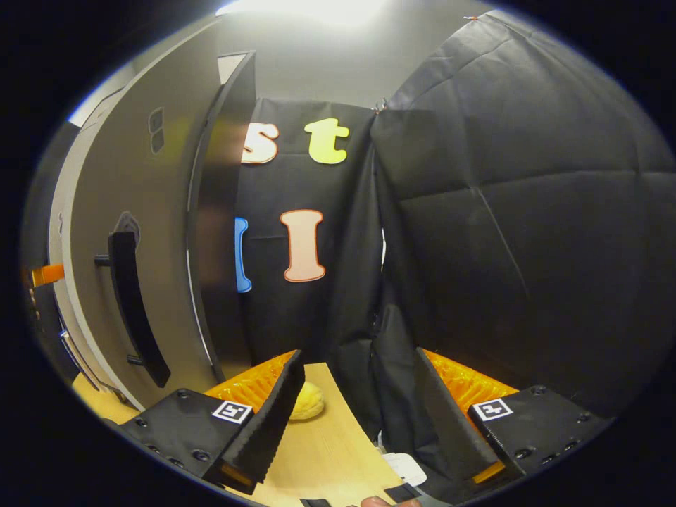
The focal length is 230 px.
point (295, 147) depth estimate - 0.79 metres
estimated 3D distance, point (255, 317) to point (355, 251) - 0.47 metres
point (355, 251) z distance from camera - 0.85 metres
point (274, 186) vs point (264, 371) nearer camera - point (264, 371)
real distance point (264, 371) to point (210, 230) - 0.31 metres
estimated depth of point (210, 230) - 0.33 metres
